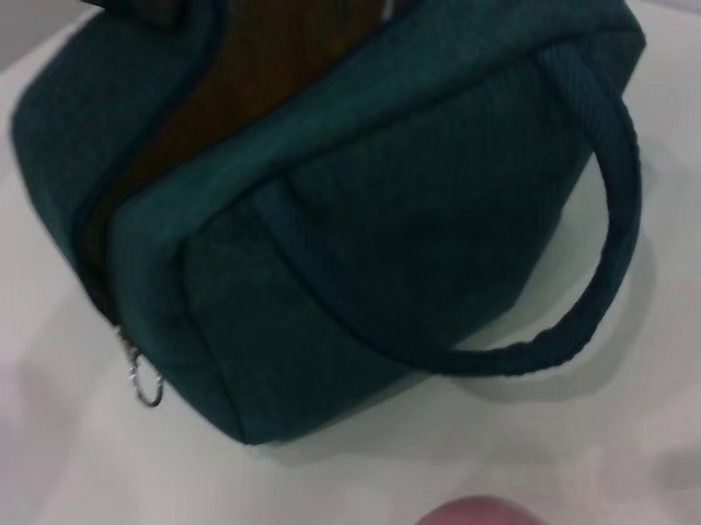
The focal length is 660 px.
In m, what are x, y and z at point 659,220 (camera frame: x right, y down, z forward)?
(0.173, -0.025, 0.383)

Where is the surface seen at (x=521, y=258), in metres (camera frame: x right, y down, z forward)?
(0.079, -0.003, 0.322)

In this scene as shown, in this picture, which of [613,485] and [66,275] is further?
[66,275]

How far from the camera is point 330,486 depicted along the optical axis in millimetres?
340

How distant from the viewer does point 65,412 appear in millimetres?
399

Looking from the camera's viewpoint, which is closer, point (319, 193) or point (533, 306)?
point (319, 193)

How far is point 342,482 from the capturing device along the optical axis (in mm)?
340

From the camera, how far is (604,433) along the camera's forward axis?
32.5cm

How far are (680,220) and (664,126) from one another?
7.7cm

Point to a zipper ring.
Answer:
[147,385]

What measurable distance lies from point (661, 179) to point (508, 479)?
0.666 ft

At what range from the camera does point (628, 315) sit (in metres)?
0.354

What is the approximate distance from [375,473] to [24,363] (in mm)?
244

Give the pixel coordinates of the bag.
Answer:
(360, 208)

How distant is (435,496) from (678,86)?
0.307 metres

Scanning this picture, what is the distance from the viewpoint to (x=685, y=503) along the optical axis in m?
0.299

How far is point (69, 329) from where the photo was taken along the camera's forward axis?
0.437 meters

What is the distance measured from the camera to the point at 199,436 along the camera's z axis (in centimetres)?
37.0
